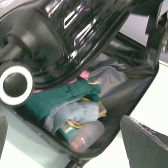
The translucent bottle @ [85, 135] left of the gripper? Return a boolean. -> False
how far forward must the claw go to be level with the translucent bottle @ [85, 135]
Answer in inches. Leave out the unit. -> 5.7
